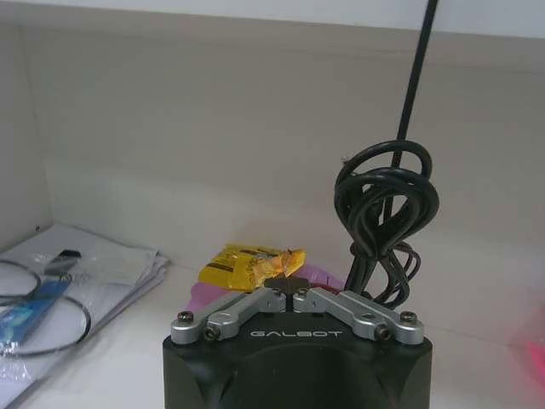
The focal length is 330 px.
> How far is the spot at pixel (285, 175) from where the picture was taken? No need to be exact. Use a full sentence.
From the lens, the spot at pixel (285, 175) is about 0.44 metres away.
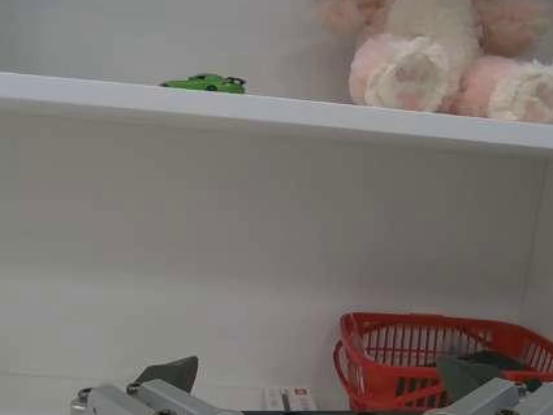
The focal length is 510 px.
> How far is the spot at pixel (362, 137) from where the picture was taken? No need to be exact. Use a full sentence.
From the lens, the spot at pixel (362, 137) is about 0.47 metres away.
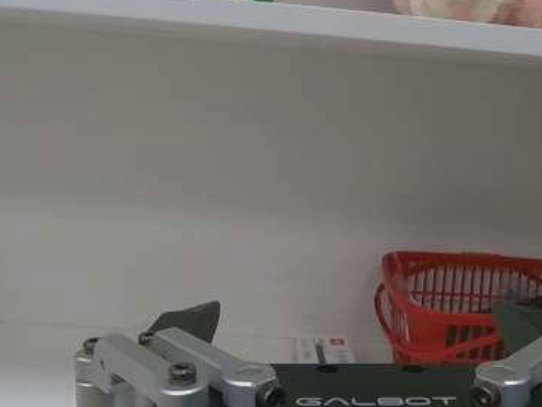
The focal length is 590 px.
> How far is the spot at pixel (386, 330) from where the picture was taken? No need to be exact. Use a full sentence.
From the lens, the spot at pixel (386, 330) is about 0.55 metres away.
